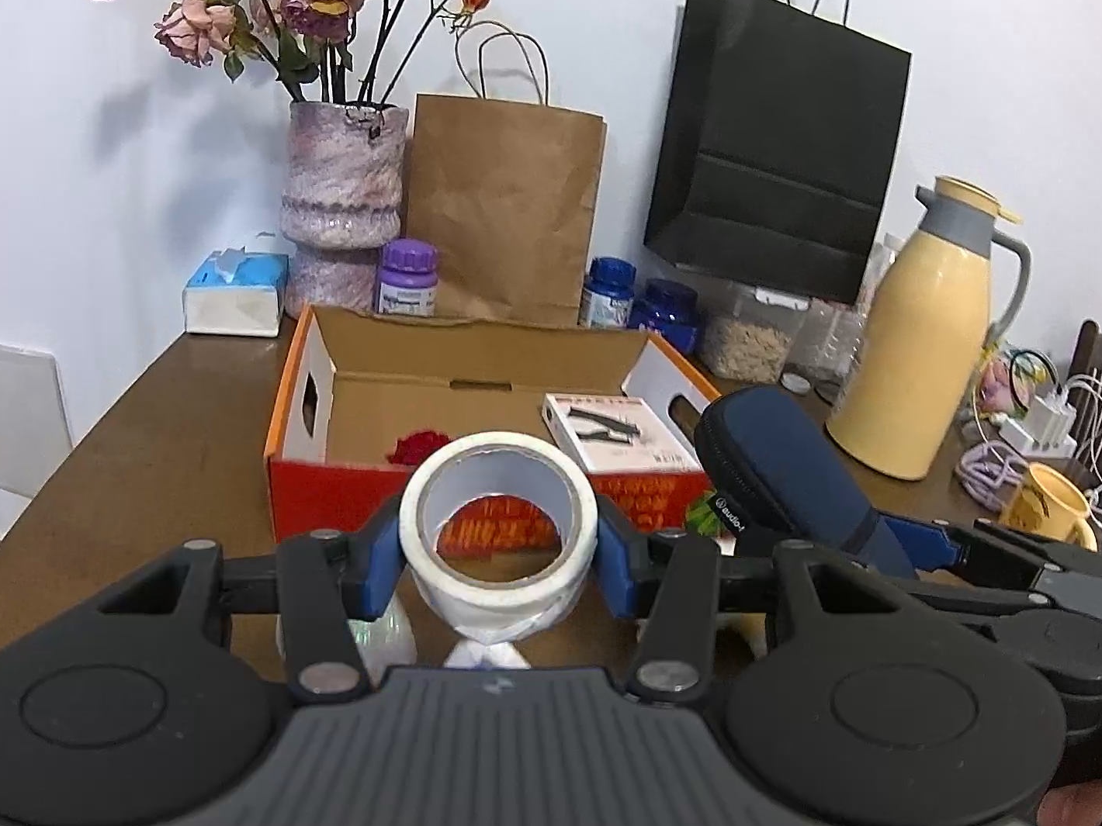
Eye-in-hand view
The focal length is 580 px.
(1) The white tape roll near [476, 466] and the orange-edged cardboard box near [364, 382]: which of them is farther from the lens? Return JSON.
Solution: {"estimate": "orange-edged cardboard box"}
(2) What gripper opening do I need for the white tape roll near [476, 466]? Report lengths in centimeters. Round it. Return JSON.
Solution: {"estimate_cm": 5}
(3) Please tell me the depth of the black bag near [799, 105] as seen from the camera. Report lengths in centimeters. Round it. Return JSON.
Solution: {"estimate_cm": 53}
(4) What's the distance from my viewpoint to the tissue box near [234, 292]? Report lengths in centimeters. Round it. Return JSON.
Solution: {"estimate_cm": 54}
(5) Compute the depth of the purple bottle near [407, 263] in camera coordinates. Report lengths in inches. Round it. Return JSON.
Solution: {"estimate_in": 23}
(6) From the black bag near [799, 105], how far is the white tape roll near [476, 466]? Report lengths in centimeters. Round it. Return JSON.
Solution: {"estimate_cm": 59}
